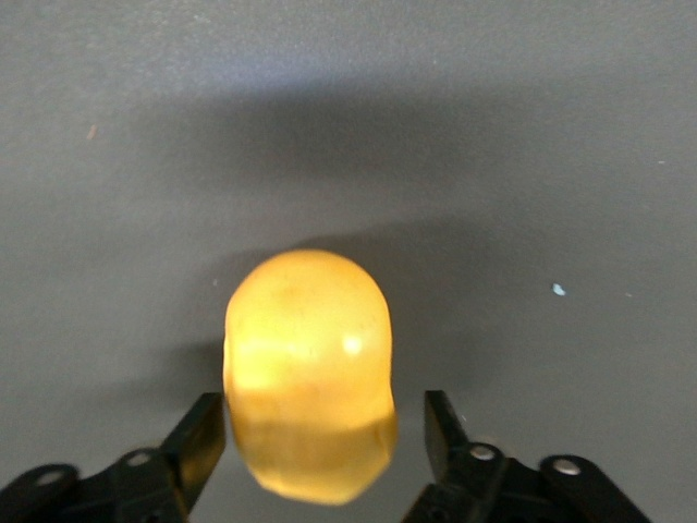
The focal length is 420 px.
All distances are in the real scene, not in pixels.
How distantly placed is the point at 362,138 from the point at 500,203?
57 mm

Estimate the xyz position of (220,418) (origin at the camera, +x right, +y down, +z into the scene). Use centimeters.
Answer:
(-4.7, 5.5, 15.1)

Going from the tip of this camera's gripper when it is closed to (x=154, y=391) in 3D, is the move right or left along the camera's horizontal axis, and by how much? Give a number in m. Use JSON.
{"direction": "left", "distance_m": 0.069}

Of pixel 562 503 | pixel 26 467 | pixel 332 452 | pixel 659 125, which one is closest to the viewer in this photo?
pixel 562 503

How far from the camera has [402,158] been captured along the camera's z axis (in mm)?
145

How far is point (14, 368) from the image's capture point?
0.158 metres

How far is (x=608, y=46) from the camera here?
0.138 meters

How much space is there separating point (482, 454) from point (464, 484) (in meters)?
0.015

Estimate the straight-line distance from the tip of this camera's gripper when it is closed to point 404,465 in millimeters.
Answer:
61

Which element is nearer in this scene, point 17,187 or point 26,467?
point 17,187

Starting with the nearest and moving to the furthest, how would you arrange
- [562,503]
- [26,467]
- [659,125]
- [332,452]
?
[562,503] < [332,452] < [659,125] < [26,467]

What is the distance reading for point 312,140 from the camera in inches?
5.47

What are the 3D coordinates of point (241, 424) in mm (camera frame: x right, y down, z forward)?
(-34, 48, 128)

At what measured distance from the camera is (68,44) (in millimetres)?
121

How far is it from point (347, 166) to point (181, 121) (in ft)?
0.180

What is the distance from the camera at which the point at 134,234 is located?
144 mm

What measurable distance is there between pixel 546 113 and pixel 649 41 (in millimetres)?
39

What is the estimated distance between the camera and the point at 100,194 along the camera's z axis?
13.7 cm

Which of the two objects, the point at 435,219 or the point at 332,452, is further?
the point at 435,219

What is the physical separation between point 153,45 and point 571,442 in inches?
9.58

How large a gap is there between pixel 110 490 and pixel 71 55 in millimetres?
120

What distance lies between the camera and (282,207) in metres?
0.146

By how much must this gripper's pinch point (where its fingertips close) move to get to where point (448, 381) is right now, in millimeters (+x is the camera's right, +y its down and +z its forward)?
(52, -12, 20)

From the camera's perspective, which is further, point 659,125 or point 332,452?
point 659,125

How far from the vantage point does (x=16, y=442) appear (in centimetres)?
17.0

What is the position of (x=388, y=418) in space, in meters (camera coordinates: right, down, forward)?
(0.012, 0.049, 0.134)

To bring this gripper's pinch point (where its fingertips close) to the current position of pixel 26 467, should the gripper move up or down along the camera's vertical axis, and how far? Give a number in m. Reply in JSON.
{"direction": "down", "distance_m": 0.022}
